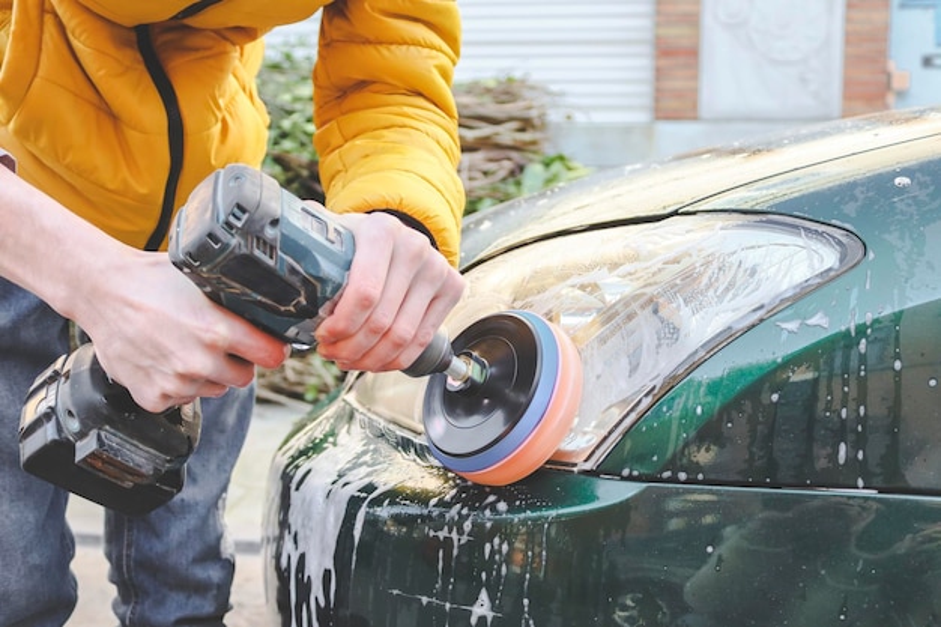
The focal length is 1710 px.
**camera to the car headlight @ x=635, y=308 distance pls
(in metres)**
about 1.198 metres

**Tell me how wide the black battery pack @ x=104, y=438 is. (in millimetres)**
about 80 millimetres

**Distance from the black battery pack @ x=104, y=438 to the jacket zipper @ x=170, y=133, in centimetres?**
about 25.1 centimetres

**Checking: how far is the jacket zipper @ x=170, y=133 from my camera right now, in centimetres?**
about 128.1 centimetres

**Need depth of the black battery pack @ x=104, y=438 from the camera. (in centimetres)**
about 116.1 centimetres

